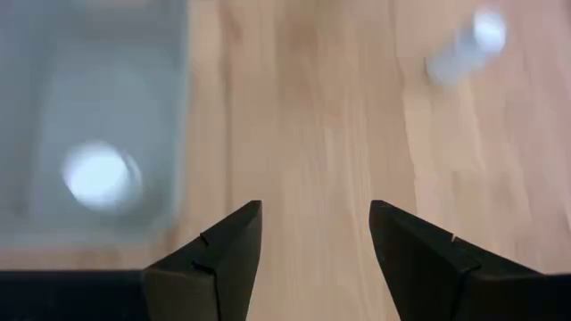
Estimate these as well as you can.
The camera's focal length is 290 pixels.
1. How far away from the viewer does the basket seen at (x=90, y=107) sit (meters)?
around 0.259 m
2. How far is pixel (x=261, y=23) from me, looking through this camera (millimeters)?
around 313 mm
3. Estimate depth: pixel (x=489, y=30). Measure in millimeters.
around 279 mm
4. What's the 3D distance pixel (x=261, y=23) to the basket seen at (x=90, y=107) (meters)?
around 0.189 m
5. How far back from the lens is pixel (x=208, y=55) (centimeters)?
around 29.3 cm
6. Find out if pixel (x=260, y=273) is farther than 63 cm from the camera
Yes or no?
no
